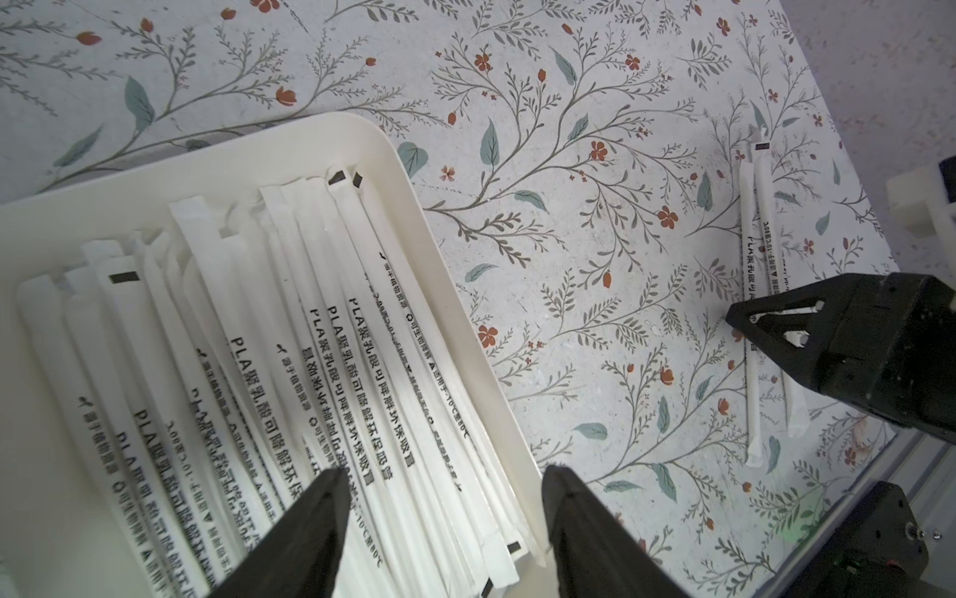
Q1. Quick sanity check: is the storage box at <414, 207> closer than 6 cm to the end effector tips?
A1. Nope.

Q2. Quick sanity check: is the straws at <310, 363> closer than 30 cm to the end effector tips?
A2. Yep.

